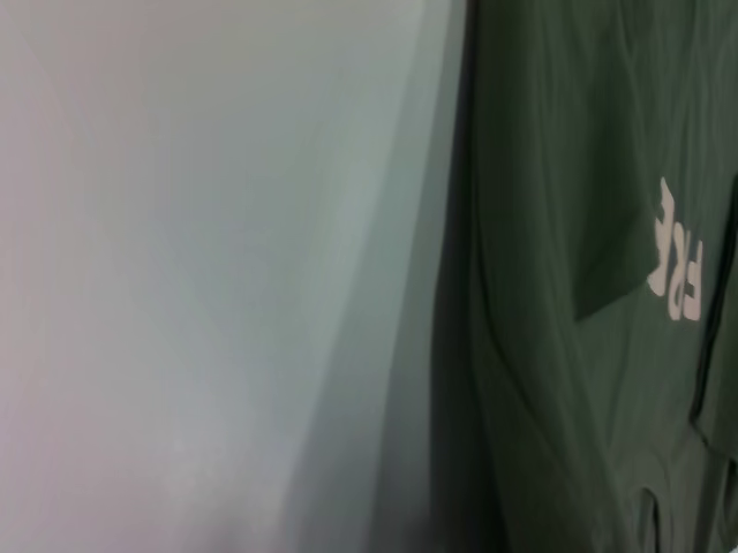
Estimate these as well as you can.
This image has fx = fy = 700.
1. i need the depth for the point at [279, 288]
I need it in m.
0.131 meters.
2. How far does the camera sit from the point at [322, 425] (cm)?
14.4 centimeters.
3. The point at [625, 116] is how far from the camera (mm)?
248 millimeters.
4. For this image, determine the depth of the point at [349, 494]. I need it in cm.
15.3 centimeters.
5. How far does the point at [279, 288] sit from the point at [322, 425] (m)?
0.032 meters.
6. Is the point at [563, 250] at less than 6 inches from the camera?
No.
